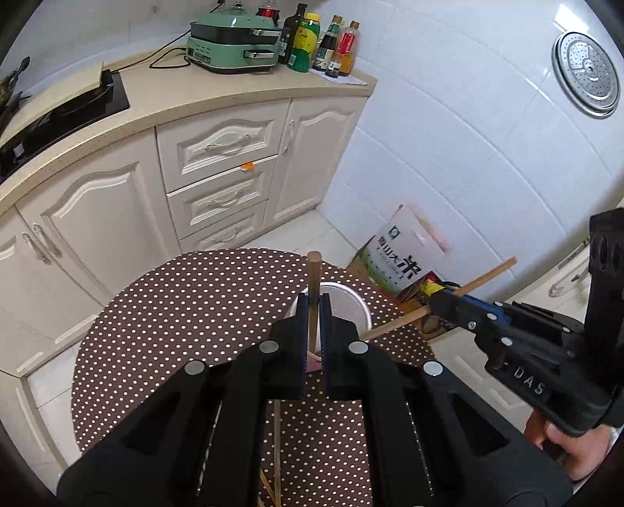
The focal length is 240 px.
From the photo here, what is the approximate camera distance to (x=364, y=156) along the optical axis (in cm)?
101.2

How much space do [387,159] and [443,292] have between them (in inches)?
35.63

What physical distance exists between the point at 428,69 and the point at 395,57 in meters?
0.139

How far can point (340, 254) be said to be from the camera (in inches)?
50.79

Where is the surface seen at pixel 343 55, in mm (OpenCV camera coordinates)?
(114, -714, 719)

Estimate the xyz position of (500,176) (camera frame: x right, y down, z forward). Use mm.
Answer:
(643, -221, 621)

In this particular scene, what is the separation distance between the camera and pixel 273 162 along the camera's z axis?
0.801 m

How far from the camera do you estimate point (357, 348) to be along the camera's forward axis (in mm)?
76

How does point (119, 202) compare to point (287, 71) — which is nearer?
point (119, 202)

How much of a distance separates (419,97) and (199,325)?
93.3 cm

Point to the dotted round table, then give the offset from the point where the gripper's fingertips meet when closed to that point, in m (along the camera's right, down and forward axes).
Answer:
[174,312], offset (-0.178, 0.057, 0.132)

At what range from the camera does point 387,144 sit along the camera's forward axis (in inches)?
35.44

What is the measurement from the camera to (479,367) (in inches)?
28.60

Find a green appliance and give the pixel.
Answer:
(234, 34)

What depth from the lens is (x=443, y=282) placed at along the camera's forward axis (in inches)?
37.83

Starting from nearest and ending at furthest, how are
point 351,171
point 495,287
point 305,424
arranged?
point 305,424 → point 495,287 → point 351,171

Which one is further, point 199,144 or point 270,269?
point 199,144

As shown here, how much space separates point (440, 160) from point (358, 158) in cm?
39.2

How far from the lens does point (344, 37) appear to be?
66.0cm

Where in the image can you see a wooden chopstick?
(312,273)

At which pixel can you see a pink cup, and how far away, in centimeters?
[350, 300], 23.4 centimeters
